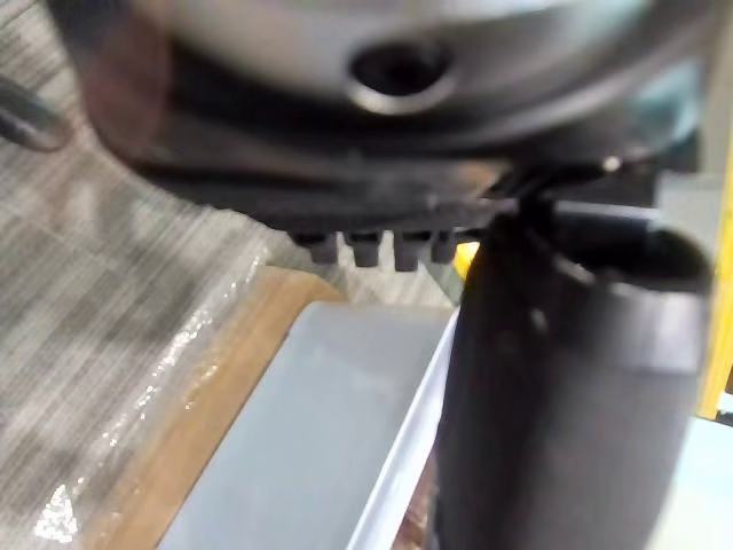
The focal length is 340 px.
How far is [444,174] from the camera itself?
0.053 meters

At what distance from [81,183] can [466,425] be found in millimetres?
671

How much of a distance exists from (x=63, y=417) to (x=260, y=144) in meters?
0.716

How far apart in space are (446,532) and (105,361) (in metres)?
0.679

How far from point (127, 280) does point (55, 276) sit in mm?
88

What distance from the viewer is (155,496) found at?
54.1cm

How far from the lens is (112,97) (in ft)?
0.150

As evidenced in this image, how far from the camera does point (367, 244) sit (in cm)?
11.6

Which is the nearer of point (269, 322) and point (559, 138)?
point (559, 138)

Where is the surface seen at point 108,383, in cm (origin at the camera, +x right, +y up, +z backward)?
(-45.4, -14.6, -57.2)

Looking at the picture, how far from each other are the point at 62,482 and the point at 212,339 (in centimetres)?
30.7

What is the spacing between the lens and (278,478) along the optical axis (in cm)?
39.6

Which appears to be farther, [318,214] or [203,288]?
[203,288]

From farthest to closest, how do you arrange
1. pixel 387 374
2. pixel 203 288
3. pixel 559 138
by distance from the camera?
pixel 203 288 > pixel 387 374 > pixel 559 138

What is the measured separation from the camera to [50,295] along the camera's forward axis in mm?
505

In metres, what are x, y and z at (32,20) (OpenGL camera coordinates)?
(-0.475, 0.373, -0.444)

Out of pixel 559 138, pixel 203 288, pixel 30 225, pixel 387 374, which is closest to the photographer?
pixel 559 138

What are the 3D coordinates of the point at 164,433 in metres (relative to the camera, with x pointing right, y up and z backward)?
(-0.377, -0.239, -0.598)

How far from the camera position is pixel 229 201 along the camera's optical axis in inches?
2.42

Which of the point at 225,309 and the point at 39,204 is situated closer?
the point at 39,204

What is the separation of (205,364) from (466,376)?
0.665 metres

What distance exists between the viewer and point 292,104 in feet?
0.150

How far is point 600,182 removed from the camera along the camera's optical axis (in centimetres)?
5.2
